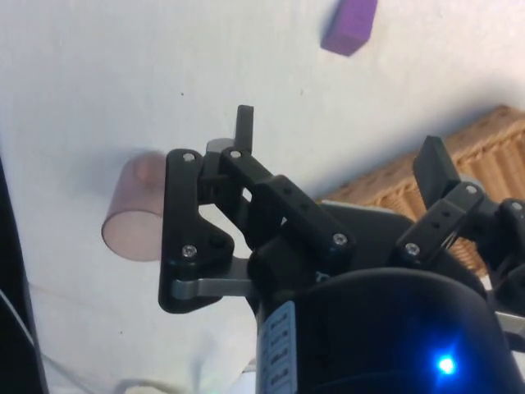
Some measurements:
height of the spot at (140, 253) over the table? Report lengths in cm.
10.0
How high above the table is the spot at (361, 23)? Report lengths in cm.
2.3
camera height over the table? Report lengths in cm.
43.0
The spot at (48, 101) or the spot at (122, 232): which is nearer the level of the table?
spot at (48, 101)
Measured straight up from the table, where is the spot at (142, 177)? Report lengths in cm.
4.7
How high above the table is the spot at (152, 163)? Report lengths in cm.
1.6
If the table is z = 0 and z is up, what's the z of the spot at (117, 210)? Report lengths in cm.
9.5
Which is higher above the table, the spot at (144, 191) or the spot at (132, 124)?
spot at (144, 191)
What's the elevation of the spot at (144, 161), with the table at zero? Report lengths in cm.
1.5
